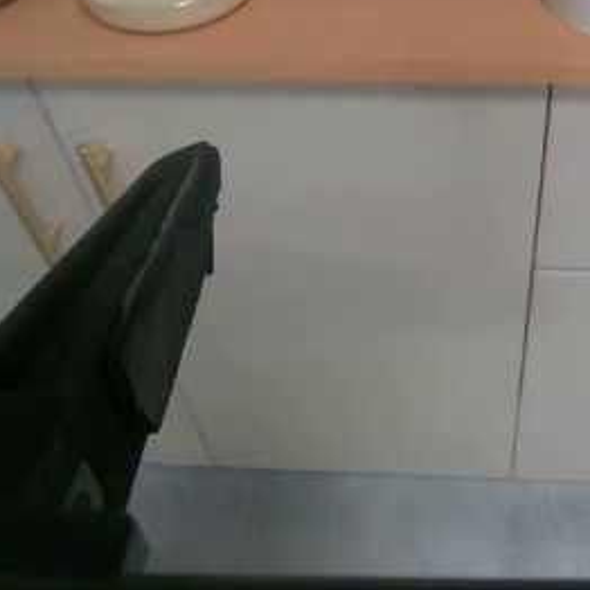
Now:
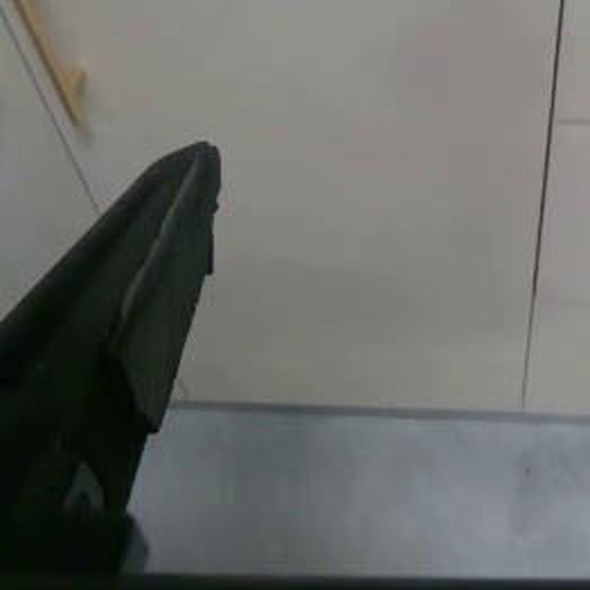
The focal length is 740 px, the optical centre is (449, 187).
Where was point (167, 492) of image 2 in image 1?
[199, 540]
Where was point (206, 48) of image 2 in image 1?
[248, 215]
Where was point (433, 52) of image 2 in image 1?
[435, 222]
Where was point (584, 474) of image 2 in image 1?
[566, 527]
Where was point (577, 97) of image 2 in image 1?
[553, 254]
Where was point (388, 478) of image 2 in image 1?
[394, 531]
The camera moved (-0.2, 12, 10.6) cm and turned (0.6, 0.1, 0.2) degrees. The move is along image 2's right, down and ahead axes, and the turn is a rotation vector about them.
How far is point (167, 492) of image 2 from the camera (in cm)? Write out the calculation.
In image 1: (199, 540)
Lens distortion: small
With the camera's turn undone = (199, 540) rotated by (-0.6, -0.1, -0.2) degrees = (198, 551)
Disparity in y = 551 - 492 = 59 px
Pixels from centre = 551 - 187 = 364 px
Depth = (focal length * move down - pixels from centre * move ahead) / disparity = (740 * 12 - 364 * 10.6) / 59 = (8880 - 3858.4) / 59 = 5021.6 / 59 = 85.1 cm
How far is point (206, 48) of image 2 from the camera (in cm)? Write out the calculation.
In image 1: (248, 215)
Lens distortion: small
With the camera's turn undone = (248, 215) rotated by (-0.6, -0.1, -0.2) degrees = (247, 223)
Disparity in y = 223 - 48 = 175 px
Pixels from centre = 223 - 187 = 36 px
Depth = (focal length * move down - pixels from centre * move ahead) / disparity = (740 * 12 - 36 * 10.6) / 175 = (8880 - 381.6) / 175 = 8498.4 / 175 = 48.6 cm
